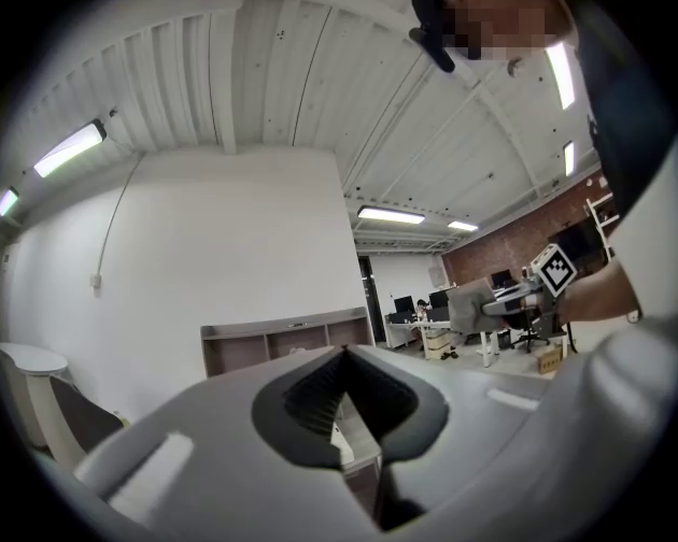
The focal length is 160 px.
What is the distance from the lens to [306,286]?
962 millimetres

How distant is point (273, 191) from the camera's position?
107.6 centimetres

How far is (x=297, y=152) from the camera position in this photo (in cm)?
128.5

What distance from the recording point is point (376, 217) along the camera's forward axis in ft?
6.906

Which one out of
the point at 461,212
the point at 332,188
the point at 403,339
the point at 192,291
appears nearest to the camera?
the point at 192,291

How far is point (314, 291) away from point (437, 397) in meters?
0.946

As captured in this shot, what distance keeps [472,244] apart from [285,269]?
217.90 inches

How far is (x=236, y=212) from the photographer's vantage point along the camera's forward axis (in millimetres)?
936

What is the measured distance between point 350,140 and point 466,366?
347.8cm

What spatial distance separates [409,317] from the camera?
3156 mm

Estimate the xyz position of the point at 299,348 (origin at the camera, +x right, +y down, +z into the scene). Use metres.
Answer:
(-0.213, 0.424, 0.817)

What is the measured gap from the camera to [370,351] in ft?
0.319

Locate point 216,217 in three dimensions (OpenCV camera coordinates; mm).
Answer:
(-793, -346, 880)

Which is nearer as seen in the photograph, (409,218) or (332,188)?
(332,188)

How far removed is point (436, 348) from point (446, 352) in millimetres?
270

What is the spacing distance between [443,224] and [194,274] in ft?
13.370

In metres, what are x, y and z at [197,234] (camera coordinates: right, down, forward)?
(-0.878, -0.223, 0.807)

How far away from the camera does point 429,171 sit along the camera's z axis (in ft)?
6.169

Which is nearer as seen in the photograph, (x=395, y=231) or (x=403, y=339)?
(x=395, y=231)

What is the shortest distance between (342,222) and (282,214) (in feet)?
1.464

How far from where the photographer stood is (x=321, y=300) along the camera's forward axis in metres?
0.970

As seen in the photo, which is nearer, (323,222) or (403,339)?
(323,222)

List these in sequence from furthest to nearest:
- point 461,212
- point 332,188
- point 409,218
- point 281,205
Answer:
point 461,212, point 409,218, point 332,188, point 281,205
